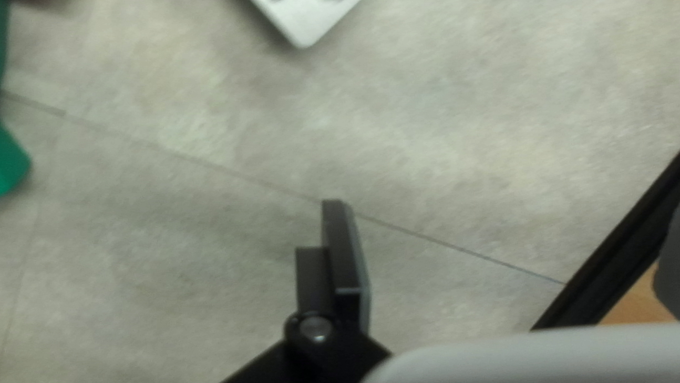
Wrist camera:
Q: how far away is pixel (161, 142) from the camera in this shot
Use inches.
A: Approx. 10.2 inches.
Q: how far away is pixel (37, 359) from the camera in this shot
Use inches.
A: Approx. 12.2 inches.
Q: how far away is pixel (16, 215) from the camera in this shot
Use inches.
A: Approx. 10.4 inches.
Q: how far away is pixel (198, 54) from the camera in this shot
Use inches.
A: Approx. 9.5 inches.
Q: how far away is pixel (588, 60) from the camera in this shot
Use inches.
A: Approx. 10.8 inches.
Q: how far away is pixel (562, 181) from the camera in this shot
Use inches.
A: Approx. 12.1 inches.
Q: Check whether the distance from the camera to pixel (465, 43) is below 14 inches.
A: Yes.
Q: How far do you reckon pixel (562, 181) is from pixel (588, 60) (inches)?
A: Approx. 2.6 inches.
